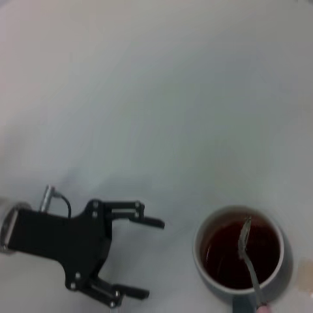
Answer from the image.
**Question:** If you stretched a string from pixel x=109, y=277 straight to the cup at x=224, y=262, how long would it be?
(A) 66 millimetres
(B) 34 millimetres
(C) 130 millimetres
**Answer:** (C)

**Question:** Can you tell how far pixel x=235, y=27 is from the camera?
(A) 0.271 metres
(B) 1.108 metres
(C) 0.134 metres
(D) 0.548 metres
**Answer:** (D)

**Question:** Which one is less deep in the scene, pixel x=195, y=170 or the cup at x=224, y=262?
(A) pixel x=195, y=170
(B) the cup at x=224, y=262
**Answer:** (B)

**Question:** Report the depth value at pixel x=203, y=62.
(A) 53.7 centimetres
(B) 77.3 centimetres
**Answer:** (A)

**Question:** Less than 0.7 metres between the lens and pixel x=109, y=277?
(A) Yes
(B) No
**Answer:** (A)

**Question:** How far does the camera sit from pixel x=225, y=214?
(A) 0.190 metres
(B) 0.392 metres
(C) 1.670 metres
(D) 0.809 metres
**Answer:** (B)

